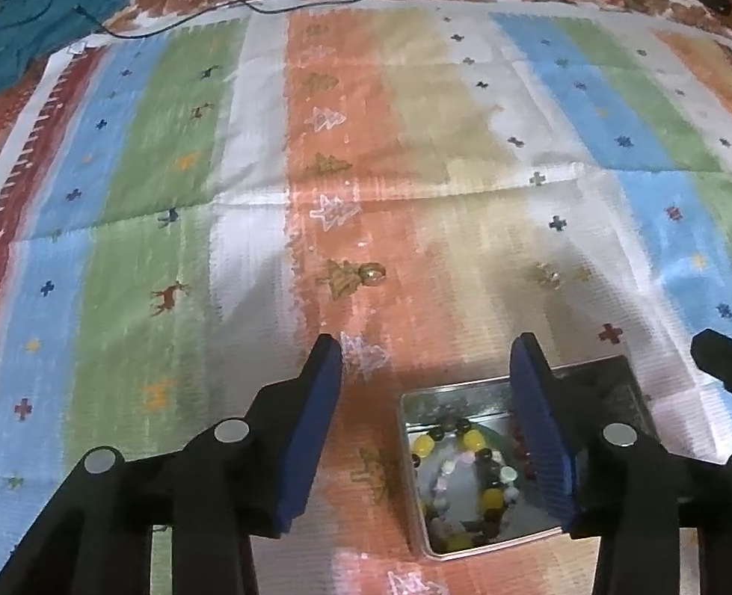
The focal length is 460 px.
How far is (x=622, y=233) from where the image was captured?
1.212 feet

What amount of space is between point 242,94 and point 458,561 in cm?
49.5

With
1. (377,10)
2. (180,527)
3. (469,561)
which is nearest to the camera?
(180,527)

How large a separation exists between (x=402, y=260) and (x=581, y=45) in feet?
1.651

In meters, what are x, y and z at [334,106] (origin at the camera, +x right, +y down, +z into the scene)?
(-0.038, -0.204, 0.466)

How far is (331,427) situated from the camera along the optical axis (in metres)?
0.285

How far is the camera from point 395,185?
404mm

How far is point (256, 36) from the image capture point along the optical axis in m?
0.548

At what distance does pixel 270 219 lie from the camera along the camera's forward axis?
0.378m

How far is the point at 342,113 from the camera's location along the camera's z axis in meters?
0.460

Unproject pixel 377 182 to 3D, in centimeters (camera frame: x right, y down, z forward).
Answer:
(1.0, -10.3, 40.5)

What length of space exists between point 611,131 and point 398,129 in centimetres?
25.5

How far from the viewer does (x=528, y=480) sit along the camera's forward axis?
264 mm

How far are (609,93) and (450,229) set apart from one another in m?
0.345

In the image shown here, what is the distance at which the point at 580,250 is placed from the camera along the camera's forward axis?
1.189ft

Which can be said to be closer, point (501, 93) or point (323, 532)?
point (323, 532)

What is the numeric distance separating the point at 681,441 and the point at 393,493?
8.02 inches

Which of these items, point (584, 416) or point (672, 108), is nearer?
point (584, 416)

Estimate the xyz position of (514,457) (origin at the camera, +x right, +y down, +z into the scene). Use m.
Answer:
(0.091, 0.105, 0.271)

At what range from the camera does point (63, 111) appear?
18.81 inches

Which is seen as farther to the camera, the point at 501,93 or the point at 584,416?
the point at 501,93

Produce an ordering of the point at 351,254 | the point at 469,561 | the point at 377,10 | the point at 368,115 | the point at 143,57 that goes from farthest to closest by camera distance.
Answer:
the point at 377,10, the point at 143,57, the point at 368,115, the point at 351,254, the point at 469,561

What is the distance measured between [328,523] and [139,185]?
344 mm
